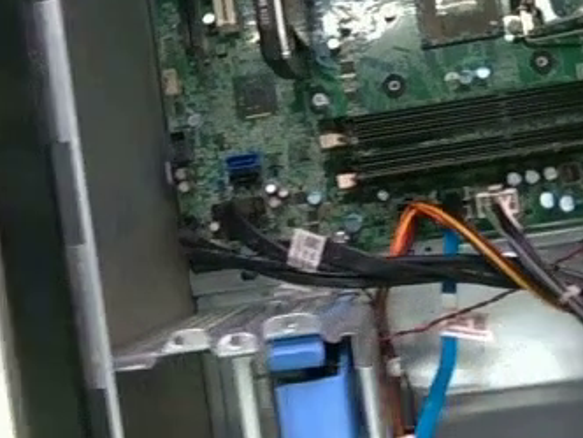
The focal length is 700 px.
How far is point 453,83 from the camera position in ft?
1.15

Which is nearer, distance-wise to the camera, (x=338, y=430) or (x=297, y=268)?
(x=338, y=430)

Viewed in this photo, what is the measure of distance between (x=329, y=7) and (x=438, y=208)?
0.12 metres

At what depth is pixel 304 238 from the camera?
28.7 cm

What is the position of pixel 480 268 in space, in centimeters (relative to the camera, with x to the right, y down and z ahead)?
(8.4, 2.2, 30.3)

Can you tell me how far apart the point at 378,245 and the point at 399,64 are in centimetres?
9.4

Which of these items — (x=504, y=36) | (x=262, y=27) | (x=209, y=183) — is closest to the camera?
(x=262, y=27)

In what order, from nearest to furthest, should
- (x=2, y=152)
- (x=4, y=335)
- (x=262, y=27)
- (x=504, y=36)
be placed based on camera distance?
(x=2, y=152)
(x=262, y=27)
(x=504, y=36)
(x=4, y=335)

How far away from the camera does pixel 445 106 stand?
1.126 ft

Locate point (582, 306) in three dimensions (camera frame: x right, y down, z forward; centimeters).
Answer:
(12.2, 3.7, 28.4)

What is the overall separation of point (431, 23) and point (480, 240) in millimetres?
121

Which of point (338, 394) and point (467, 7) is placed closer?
point (338, 394)

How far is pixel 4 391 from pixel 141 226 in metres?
0.17

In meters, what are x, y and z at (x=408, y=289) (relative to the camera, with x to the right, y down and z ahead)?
(0.053, 0.031, 0.310)

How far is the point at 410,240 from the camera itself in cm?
31.7

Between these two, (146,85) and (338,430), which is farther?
(146,85)

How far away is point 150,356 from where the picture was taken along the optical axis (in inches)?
9.12

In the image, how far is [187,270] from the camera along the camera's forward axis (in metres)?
0.38

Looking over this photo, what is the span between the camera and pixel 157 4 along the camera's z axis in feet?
1.23

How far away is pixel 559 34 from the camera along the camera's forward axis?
1.088 ft

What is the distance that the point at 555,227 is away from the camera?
344mm

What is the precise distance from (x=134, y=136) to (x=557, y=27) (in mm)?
214

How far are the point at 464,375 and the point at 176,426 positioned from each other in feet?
0.50
